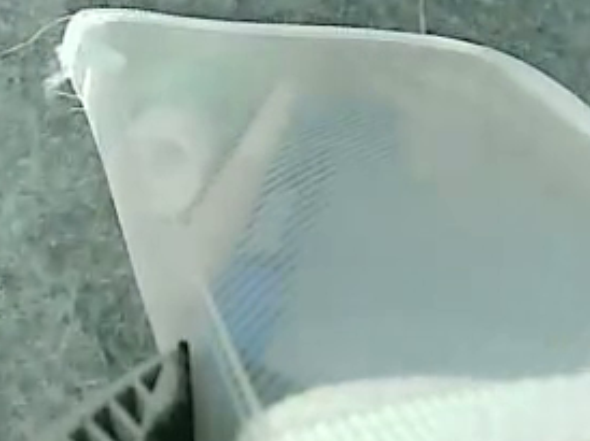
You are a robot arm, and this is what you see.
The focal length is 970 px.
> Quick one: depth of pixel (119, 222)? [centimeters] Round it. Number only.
27
